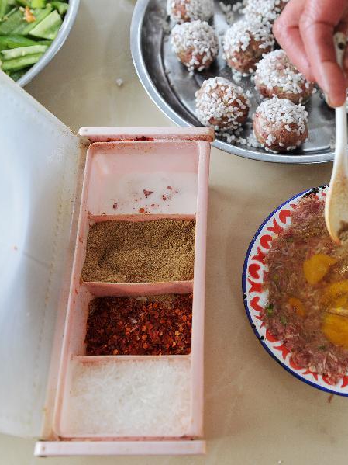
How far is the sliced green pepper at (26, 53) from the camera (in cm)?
48.4
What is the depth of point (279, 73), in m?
0.45
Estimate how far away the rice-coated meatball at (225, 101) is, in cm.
44.2
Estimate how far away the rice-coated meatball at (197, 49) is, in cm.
47.4
